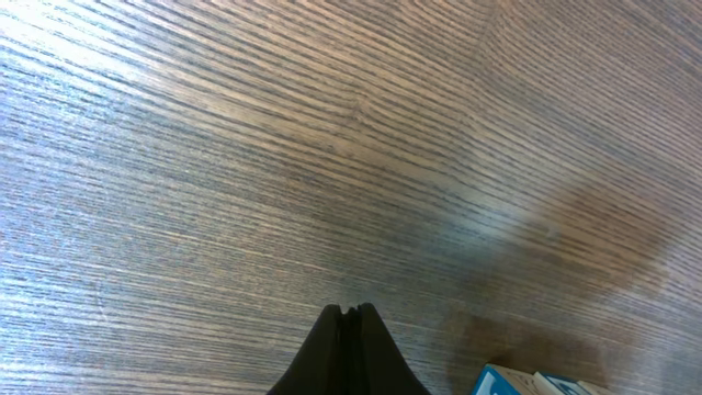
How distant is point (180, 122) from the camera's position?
109mm

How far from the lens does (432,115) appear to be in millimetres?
132

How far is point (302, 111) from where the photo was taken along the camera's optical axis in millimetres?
118

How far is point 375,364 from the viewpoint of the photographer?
0.205 feet

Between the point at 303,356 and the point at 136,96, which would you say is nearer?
the point at 303,356

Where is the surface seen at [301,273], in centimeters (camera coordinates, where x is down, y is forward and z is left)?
(2.7, 12.9, 1.8)

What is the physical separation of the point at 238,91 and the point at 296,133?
0.022m

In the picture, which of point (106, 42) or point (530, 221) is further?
point (530, 221)

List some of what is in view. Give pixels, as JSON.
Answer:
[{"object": "blue-edged cube", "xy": [521, 381]}]

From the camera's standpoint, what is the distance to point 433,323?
0.491 feet

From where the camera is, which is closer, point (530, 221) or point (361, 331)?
point (361, 331)

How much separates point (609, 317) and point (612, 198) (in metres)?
0.064

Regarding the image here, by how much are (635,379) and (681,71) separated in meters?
0.163

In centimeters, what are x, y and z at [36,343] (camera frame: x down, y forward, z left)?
(4.5, 10.9, 9.7)

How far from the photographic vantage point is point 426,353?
0.152 metres

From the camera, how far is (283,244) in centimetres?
12.5

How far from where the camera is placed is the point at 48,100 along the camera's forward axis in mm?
98

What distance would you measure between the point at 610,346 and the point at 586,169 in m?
0.100
